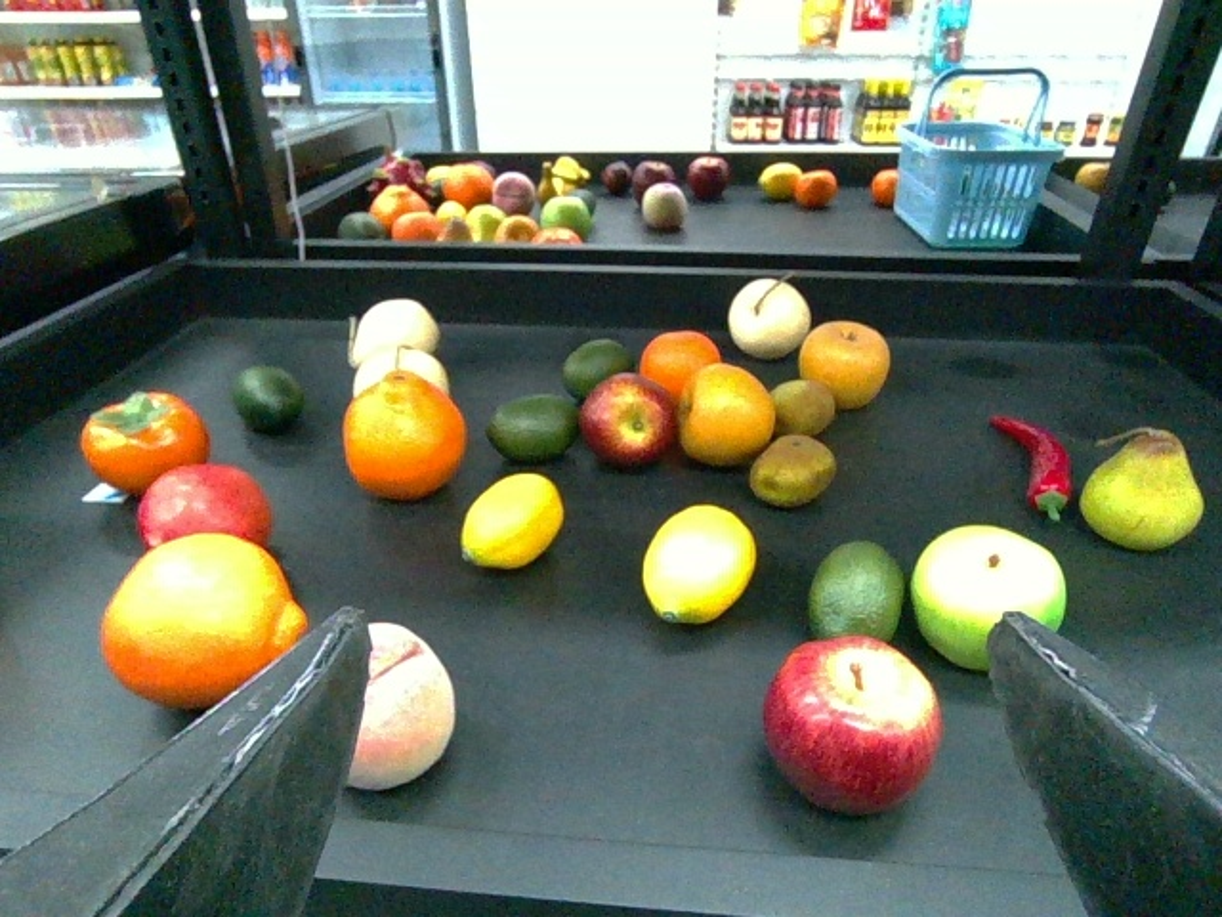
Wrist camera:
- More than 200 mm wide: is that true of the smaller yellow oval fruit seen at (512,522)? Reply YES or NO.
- NO.
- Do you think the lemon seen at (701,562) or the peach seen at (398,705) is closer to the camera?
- The peach.
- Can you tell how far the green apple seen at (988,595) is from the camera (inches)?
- Around 17.0 in.
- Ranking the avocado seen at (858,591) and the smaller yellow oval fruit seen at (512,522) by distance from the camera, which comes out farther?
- The smaller yellow oval fruit.
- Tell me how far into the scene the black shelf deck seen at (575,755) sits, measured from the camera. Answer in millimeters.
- Around 410 mm.
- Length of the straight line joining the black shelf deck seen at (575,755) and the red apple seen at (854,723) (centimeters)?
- Around 15.1 cm.
